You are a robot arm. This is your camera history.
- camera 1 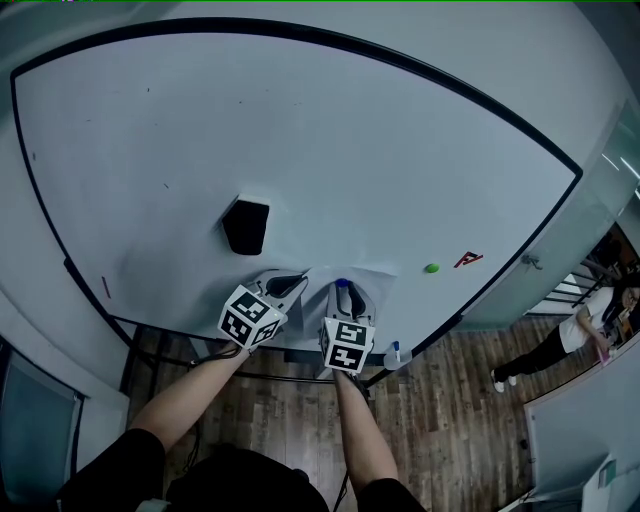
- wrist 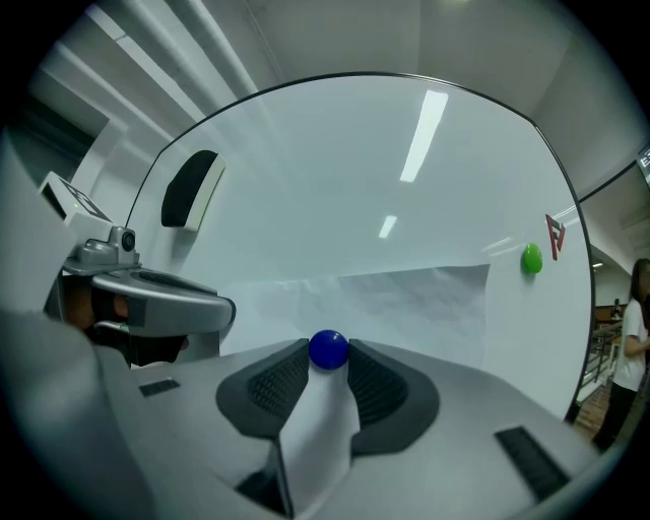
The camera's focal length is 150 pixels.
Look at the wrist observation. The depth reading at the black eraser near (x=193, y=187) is 14 cm.
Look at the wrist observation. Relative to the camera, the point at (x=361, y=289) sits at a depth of 11 cm.
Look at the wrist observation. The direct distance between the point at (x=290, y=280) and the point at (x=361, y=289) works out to 6 cm.
